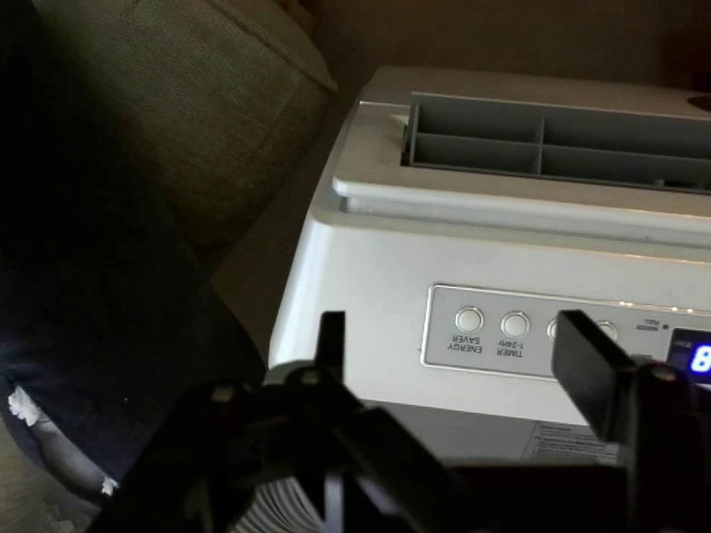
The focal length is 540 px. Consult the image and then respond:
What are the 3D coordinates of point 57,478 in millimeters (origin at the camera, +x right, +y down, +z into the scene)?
(-203, 145, 369)

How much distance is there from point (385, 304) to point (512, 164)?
5.00 inches

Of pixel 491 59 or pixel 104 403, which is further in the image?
pixel 491 59

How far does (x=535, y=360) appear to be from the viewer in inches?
12.04

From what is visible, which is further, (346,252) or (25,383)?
(25,383)

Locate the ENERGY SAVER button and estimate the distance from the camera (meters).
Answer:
[469,319], 0.305 meters

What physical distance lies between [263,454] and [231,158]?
356 millimetres

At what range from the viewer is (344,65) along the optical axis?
1010mm

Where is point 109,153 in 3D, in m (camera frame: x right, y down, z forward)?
(-0.159, -0.073, 0.353)

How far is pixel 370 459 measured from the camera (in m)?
0.087

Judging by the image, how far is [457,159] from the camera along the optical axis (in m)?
0.353

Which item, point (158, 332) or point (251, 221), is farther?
point (251, 221)

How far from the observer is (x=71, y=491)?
37.2 centimetres

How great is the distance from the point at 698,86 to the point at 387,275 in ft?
2.750

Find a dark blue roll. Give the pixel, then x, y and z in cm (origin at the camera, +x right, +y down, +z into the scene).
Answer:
[47,244], at (-18.2, -1.3, 32.2)

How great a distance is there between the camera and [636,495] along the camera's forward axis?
0.078 metres

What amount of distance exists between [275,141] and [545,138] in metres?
0.210

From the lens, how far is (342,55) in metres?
1.004

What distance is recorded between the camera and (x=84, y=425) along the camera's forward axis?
1.148ft
